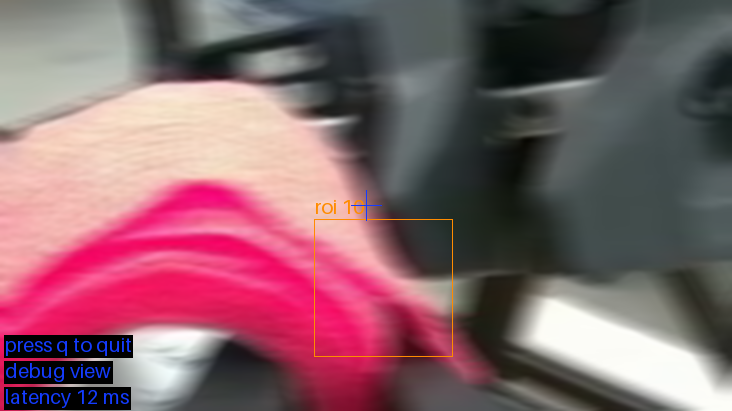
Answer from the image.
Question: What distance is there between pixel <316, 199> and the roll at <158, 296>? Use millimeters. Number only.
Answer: 21

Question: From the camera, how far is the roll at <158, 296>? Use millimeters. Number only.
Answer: 87

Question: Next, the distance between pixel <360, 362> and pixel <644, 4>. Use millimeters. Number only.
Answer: 87

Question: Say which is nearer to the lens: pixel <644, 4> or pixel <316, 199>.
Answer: pixel <316, 199>

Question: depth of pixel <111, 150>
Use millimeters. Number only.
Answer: 98

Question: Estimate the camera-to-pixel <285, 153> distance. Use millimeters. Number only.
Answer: 104

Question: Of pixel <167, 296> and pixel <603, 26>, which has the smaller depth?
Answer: pixel <167, 296>

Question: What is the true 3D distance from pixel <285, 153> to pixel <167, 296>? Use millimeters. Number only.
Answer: 25

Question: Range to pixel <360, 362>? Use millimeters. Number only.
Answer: 90

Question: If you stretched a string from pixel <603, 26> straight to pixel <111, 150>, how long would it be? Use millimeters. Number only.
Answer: 109

